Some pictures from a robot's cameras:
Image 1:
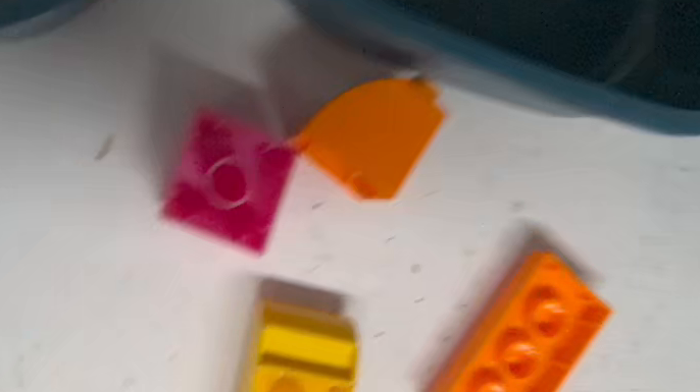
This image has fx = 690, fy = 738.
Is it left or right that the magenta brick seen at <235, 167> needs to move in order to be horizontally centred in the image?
right
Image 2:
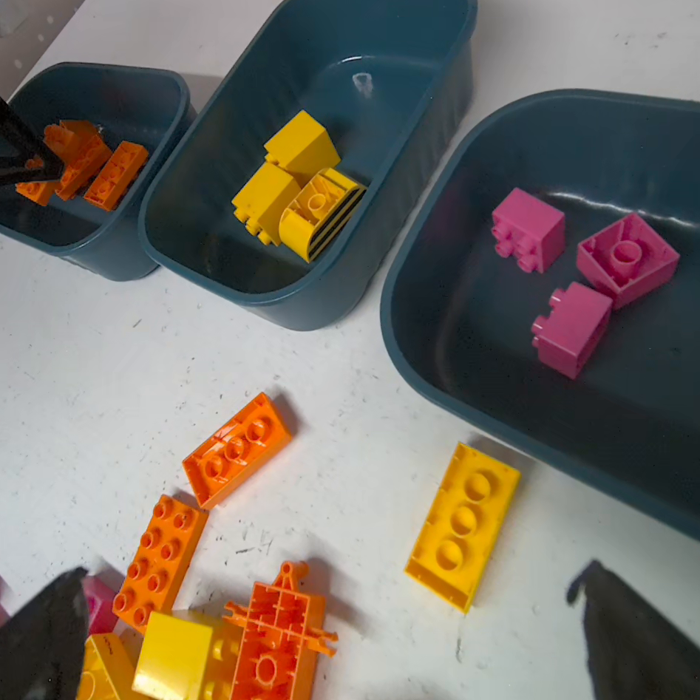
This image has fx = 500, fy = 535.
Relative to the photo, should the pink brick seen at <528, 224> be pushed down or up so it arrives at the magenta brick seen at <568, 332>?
down
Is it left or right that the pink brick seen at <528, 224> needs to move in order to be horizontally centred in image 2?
left
